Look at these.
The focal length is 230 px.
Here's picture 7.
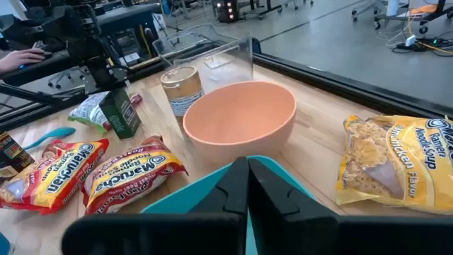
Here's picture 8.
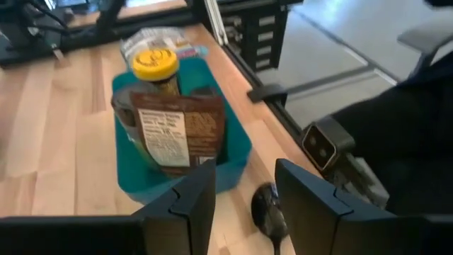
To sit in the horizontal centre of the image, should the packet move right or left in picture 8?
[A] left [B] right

B

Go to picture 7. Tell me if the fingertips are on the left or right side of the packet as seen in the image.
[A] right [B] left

A

